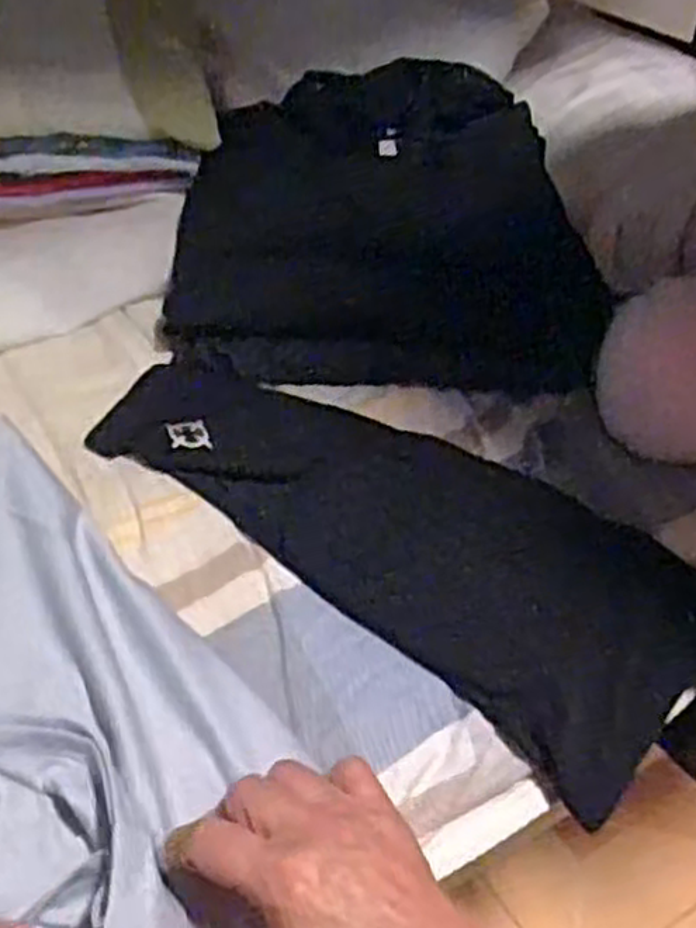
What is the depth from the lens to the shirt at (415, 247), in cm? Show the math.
Opposite edges: (163, 299), (613, 299)
Actual span across the view ≈ 36.2 cm
Apparent span = 613 − 163 = 450 px
Focal length ≈ 980 px
Distance = focal length × actual span ÷ apparent span = 980 × 36.2 ÷ 450 = 78.8 cm
